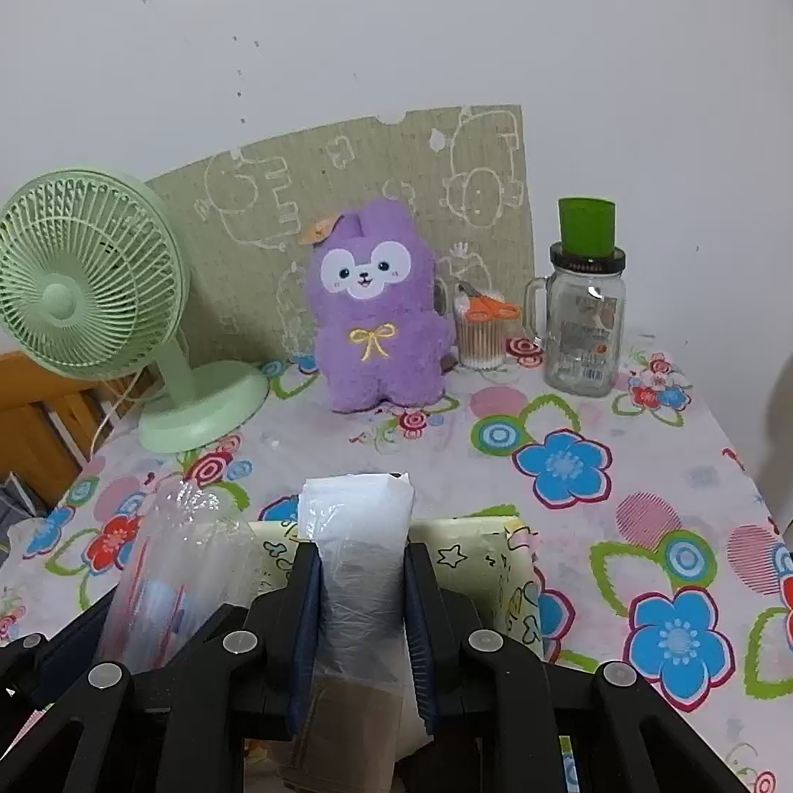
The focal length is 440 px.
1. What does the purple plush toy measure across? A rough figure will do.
~0.12 metres
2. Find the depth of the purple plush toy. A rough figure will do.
~0.41 metres
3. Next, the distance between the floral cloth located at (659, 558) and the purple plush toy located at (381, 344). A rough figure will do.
~0.30 metres
